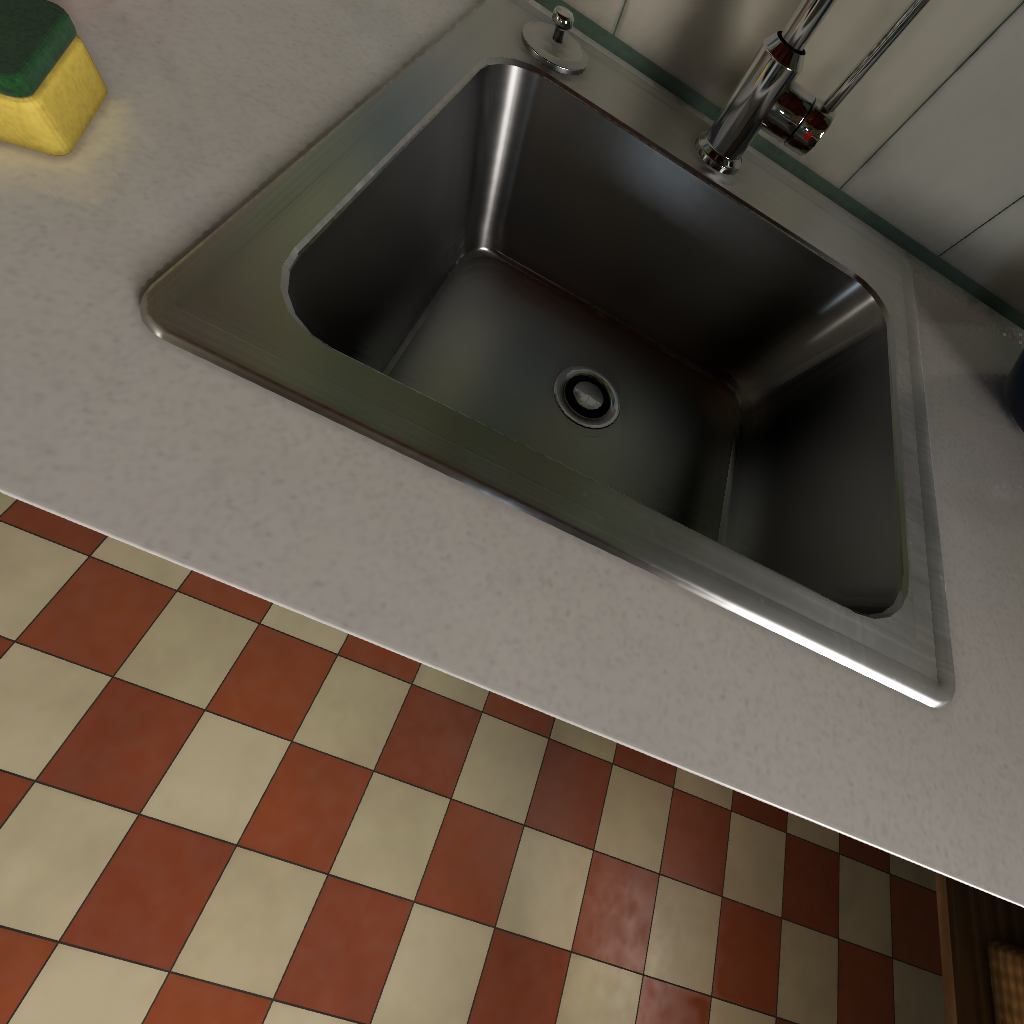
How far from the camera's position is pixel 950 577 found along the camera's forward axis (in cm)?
29.5

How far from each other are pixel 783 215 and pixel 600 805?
1255 millimetres

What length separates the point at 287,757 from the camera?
0.864m

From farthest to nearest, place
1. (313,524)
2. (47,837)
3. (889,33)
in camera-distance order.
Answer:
(47,837), (889,33), (313,524)

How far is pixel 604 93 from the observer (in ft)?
1.218

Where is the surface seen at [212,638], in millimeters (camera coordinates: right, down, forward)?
(-703, 297, 894)

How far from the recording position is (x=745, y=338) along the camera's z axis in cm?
49.0

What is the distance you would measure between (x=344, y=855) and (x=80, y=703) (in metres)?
0.644

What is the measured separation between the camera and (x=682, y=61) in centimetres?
39.5

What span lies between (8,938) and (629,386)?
141.2 cm

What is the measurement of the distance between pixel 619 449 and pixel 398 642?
0.366 metres

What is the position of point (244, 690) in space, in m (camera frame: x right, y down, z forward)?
(-0.619, 0.413, 0.880)

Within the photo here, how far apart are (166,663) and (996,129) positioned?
4.955 feet

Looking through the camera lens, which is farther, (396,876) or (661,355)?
(396,876)

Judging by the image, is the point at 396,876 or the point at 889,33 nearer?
the point at 889,33

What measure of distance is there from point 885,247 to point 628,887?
1380 millimetres

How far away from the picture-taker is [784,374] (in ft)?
1.601

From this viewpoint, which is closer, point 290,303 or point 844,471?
point 290,303

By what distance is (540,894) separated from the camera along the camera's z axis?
917 mm

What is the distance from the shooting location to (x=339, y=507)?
0.604 feet

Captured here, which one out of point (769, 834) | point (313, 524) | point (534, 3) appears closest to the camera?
point (313, 524)

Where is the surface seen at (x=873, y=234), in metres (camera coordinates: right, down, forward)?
(0.426, -0.327, 0.448)

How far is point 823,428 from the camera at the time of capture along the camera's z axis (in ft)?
1.323
